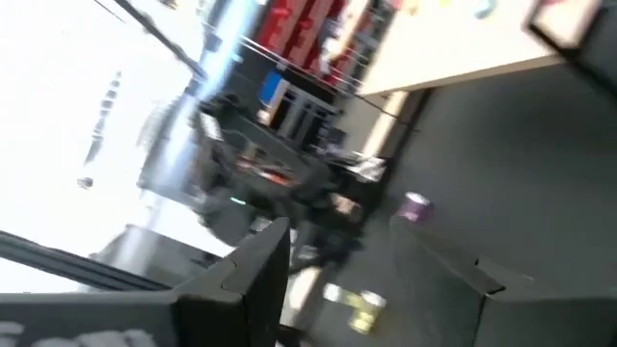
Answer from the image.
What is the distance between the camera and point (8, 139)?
Around 288.1 centimeters
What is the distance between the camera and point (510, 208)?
Around 35.4 centimeters
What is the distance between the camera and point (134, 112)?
Around 363.5 centimeters
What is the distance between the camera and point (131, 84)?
Around 353.2 centimeters
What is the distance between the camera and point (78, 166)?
Around 357.6 centimeters
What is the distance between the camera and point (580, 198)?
Around 28.9 centimeters
